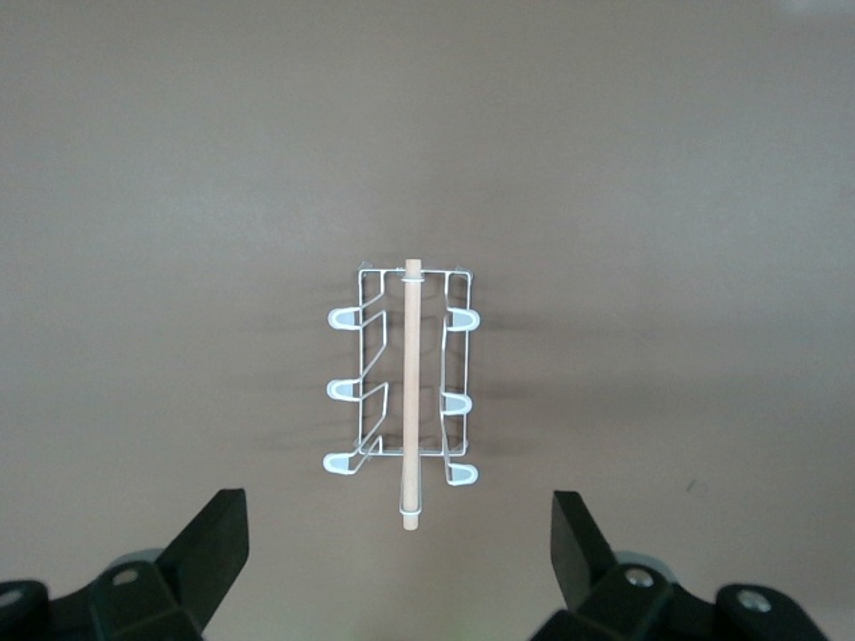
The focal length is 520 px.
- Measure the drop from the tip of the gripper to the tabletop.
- roughly 19 inches
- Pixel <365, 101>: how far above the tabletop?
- roughly 0 inches
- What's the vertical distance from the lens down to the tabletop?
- roughly 25 inches
